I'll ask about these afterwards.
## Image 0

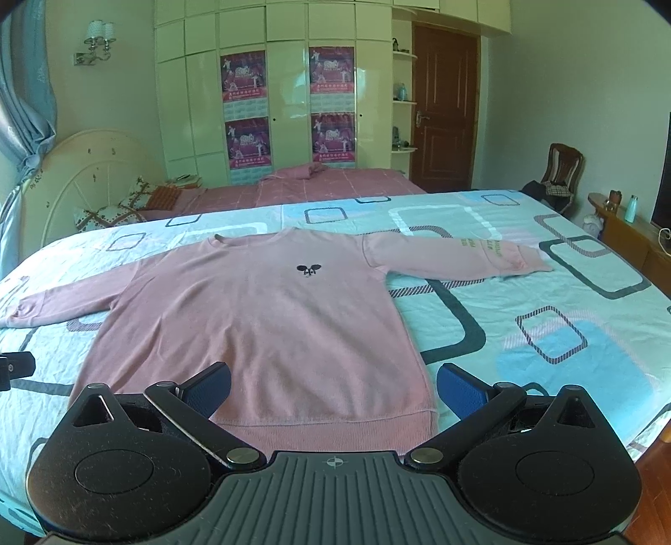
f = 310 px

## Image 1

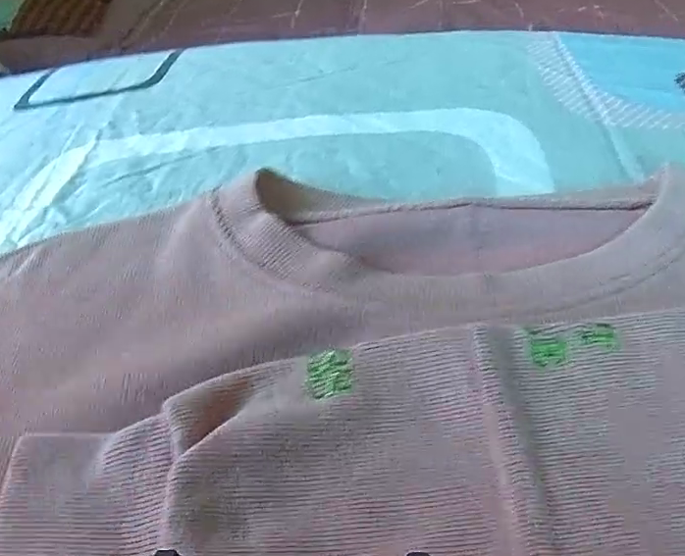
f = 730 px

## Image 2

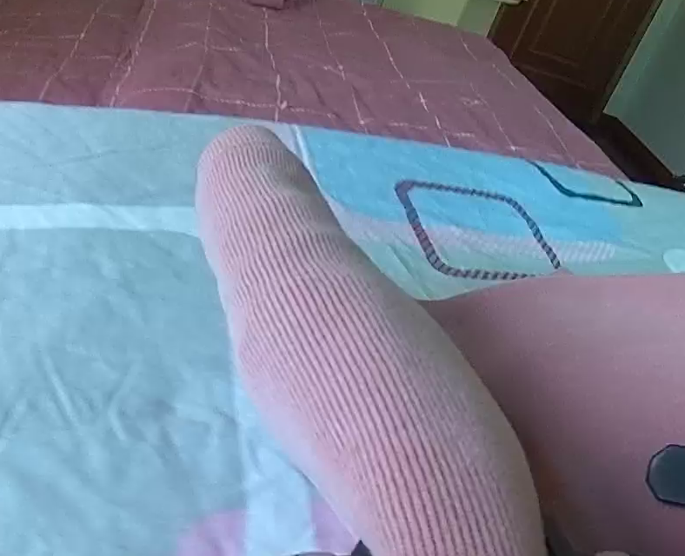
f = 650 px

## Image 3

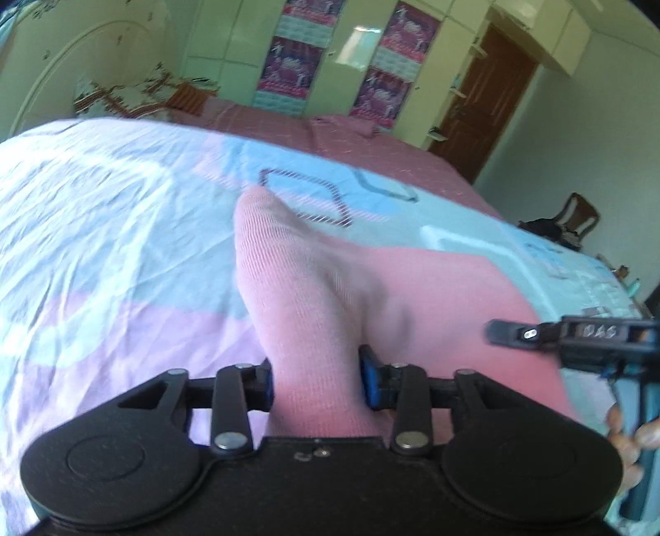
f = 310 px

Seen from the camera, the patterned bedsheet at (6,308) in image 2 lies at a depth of 274 mm.
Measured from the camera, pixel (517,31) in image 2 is 2923 mm away.
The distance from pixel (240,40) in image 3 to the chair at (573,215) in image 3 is 3059 mm.
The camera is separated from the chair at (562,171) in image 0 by 1916 mm.
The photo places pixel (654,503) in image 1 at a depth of 171 mm.
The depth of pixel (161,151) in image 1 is 360 mm.
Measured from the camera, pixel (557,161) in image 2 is 1138 mm away.
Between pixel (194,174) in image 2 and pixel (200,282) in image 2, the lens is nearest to pixel (200,282) in image 2.
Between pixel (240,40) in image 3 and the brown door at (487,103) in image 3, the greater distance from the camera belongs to the brown door at (487,103) in image 3.
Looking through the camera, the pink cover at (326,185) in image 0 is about 1850 mm away.
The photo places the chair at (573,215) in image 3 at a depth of 2016 mm.
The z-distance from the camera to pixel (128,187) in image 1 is 335 mm.
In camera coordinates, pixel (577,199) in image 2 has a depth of 514 mm.
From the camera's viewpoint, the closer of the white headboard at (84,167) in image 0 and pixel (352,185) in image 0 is the white headboard at (84,167) in image 0.
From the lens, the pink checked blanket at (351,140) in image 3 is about 1426 mm away.
